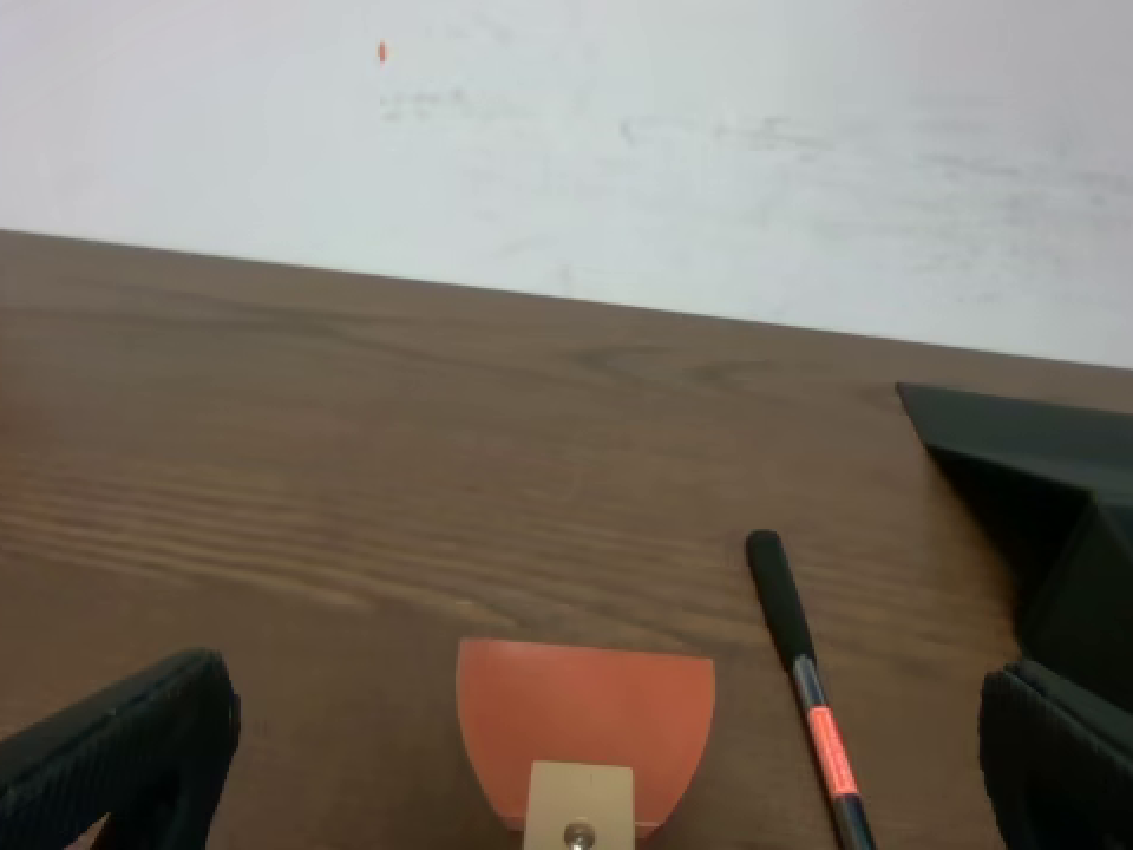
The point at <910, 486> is 0 in above the table.
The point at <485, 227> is 2 in above the table.
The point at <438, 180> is 3 in above the table.
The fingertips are 7 in off the table.
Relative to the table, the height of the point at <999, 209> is 4 in.
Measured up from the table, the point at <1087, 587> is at 2 in.
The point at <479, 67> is 6 in above the table.
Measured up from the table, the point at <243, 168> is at 3 in.
